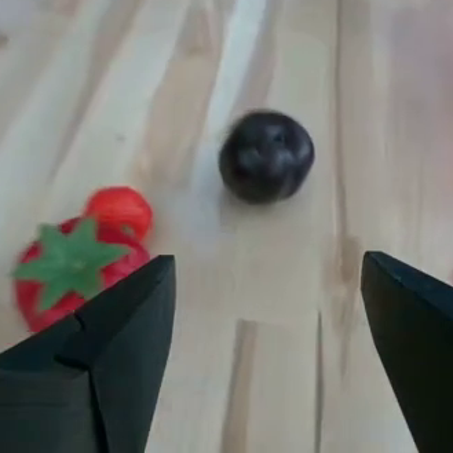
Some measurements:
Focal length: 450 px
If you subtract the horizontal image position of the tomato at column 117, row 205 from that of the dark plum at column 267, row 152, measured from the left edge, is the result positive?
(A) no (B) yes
B
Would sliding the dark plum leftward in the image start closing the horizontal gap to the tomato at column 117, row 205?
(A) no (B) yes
B
